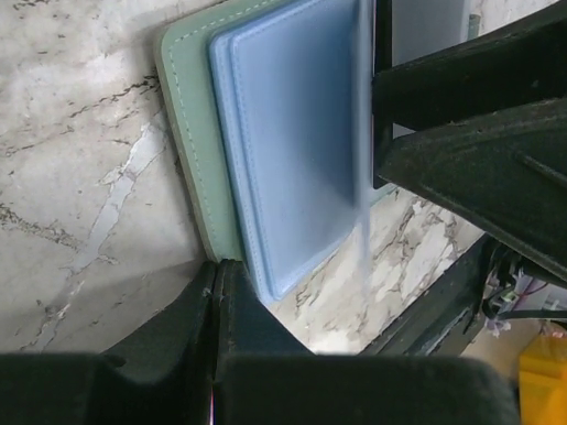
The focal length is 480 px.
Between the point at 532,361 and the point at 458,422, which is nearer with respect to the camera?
the point at 458,422

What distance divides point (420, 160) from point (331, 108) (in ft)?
0.119

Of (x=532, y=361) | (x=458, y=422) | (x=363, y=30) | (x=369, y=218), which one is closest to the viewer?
(x=458, y=422)

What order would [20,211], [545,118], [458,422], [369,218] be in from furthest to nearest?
[369,218], [545,118], [20,211], [458,422]

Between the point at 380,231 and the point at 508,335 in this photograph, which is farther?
the point at 508,335

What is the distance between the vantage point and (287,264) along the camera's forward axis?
0.532 ft

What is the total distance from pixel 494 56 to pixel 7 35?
0.497 feet

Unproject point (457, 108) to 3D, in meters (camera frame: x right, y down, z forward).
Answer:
(0.064, -0.038, 0.181)

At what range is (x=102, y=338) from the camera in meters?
0.126

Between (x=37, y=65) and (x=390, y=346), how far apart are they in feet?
0.895

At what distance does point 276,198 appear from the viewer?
148 millimetres

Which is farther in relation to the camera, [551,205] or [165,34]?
[551,205]

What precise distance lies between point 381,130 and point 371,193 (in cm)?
2.7

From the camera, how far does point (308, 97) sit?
147 mm

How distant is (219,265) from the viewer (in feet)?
0.443

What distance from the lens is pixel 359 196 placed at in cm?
19.2

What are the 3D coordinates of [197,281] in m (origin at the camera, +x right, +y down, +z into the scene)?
(-0.022, 0.017, 0.119)

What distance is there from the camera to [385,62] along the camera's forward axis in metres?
0.180

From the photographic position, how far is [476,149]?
0.134 metres

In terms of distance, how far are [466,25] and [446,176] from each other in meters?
0.123

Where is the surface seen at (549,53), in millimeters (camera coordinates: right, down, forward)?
(90, -54, 169)

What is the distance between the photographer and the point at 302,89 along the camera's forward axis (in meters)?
0.143

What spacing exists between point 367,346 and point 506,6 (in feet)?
0.679
